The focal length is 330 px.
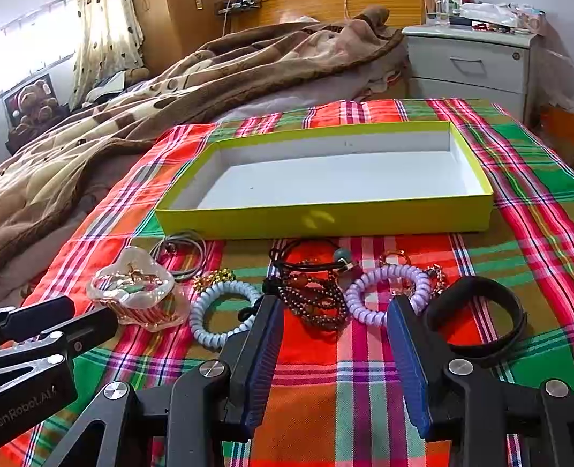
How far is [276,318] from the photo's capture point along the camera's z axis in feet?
0.357

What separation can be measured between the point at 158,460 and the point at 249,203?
0.233m

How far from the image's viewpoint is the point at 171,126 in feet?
2.153

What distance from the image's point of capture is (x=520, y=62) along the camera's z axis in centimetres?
63.6

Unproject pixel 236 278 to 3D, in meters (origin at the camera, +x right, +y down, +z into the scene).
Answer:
(-0.038, 0.033, 0.243)

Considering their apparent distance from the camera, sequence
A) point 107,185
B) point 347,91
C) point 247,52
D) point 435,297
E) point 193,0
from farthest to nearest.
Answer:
point 193,0 → point 247,52 → point 347,91 → point 107,185 → point 435,297

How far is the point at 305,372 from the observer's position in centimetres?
16.8

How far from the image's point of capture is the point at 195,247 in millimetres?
283

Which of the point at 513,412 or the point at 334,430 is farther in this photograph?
the point at 334,430

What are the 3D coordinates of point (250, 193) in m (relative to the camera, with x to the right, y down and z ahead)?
(-0.036, -0.040, 0.326)

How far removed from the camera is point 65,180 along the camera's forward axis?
0.662 meters

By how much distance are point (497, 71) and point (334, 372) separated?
933 mm

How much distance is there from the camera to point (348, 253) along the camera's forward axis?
0.224 m

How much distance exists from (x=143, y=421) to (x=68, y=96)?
2.695 metres

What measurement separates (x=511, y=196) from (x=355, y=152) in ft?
0.572

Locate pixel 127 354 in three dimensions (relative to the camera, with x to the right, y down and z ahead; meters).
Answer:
(-0.115, 0.084, 0.202)

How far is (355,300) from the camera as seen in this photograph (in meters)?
0.191

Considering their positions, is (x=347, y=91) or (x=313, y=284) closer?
(x=313, y=284)

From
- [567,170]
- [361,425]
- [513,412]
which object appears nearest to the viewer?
[513,412]

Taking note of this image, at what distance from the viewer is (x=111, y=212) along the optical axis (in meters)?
0.374

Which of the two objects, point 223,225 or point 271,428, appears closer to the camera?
point 271,428

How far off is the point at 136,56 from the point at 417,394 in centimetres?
287.7

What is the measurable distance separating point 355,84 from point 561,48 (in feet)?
2.891
